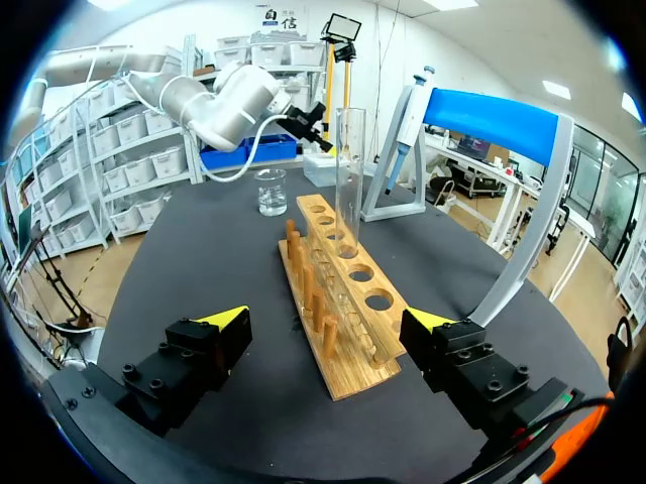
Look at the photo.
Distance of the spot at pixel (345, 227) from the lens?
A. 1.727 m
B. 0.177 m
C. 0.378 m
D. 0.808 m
B.

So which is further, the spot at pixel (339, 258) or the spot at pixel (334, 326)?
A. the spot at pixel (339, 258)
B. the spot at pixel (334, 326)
A.

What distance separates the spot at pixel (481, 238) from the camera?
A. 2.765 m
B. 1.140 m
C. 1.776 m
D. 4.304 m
C.

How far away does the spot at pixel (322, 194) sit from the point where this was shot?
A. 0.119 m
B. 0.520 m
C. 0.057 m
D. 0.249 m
B.

